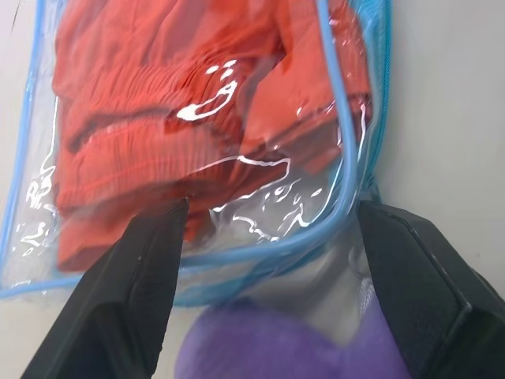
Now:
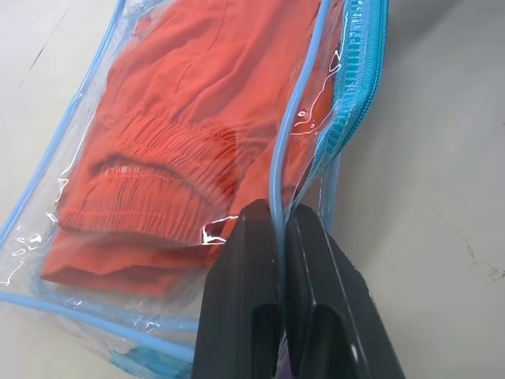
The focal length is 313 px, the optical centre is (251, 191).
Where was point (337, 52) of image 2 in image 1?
out of view
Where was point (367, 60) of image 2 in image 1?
out of view
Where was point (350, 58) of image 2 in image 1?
out of view
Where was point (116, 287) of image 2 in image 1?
hidden
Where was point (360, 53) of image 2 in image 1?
out of view
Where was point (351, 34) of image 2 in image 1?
out of view
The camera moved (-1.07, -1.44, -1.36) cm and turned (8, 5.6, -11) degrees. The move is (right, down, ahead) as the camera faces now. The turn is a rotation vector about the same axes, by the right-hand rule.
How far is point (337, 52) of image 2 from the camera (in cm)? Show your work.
In image 1: out of view, so can't triangulate
Depth by eye: about 9.8 cm
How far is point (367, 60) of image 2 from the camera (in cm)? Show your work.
In image 1: out of view, so can't triangulate
Depth by eye: about 9.6 cm
